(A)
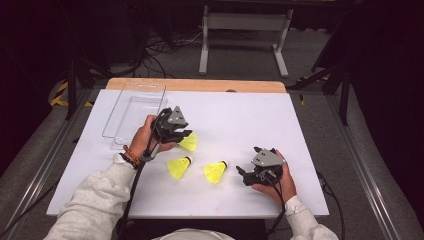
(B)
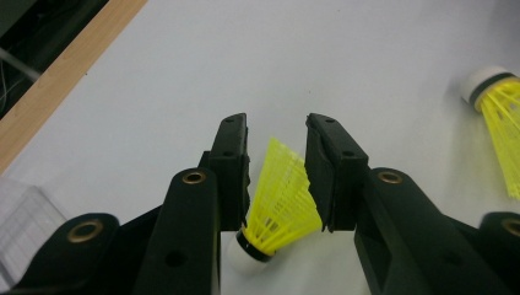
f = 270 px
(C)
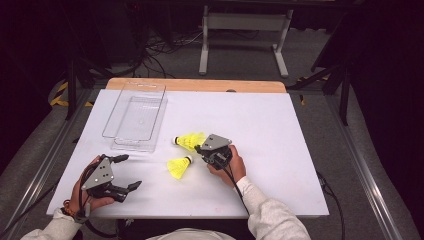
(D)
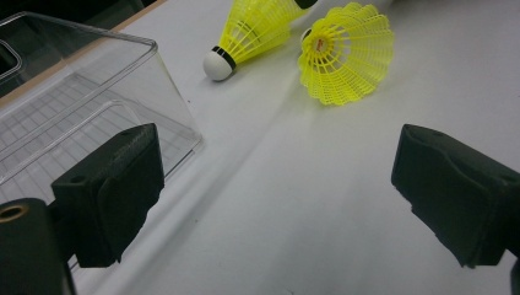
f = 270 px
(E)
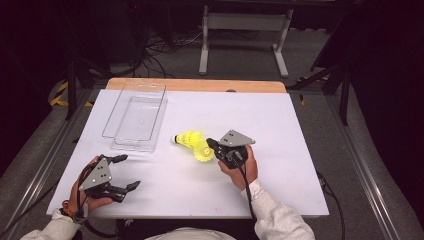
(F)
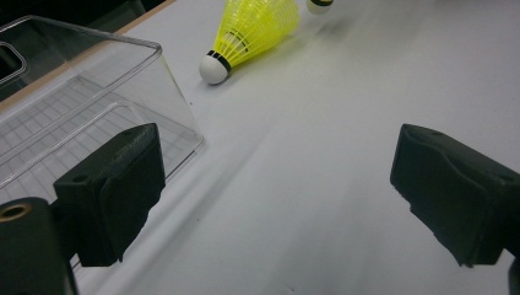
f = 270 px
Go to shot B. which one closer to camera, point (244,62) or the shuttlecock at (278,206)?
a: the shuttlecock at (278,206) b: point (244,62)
a
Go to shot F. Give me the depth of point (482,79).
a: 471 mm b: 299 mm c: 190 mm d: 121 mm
c
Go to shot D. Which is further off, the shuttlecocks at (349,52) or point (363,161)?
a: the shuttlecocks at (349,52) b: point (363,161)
a
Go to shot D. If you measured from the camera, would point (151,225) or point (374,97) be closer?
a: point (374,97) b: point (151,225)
b
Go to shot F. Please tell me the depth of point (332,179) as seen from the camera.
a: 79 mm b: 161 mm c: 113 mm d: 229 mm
b
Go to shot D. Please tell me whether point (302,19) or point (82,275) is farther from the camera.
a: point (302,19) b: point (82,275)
a
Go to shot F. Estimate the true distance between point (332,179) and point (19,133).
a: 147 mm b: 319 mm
b
